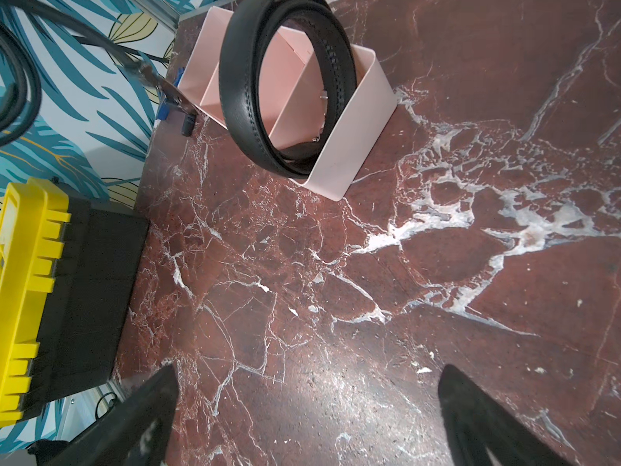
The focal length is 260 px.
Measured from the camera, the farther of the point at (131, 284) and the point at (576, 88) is the point at (131, 284).
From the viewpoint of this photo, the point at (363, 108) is 23 centimeters away.
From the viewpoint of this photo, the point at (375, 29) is 29 centimeters away.
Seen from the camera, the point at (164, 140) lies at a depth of 52 centimeters.
